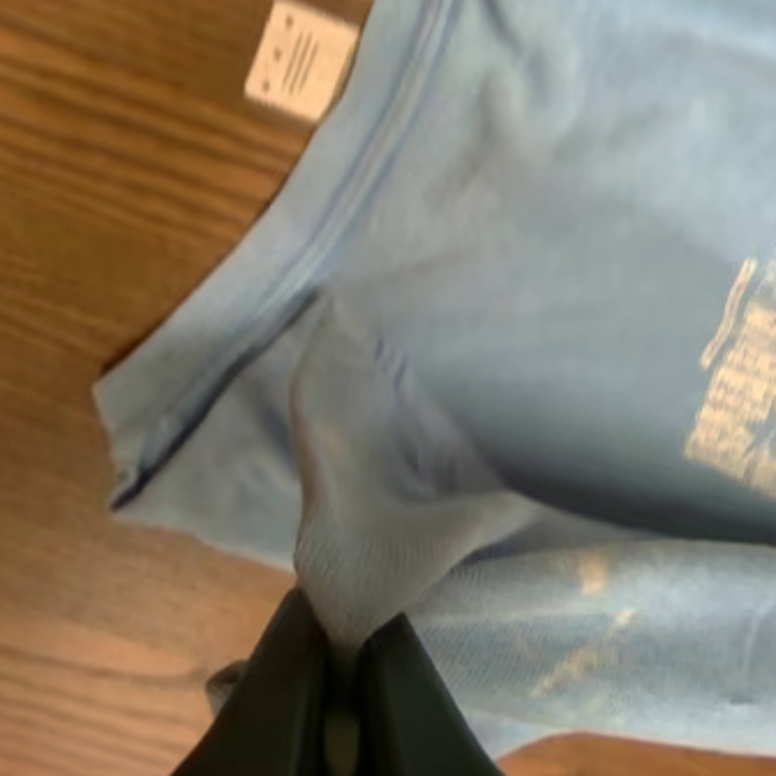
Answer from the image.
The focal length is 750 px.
Query: How wide is the small tag where the fingers would close on it? I need it in mm. Just the number.
Result: 23
Query: Can you tell how far the cloth is from the camera? I need it in mm. Just the number.
Result: 221
Query: What's the range from the camera to the small tag? I need it in mm. Just the number.
Result: 201
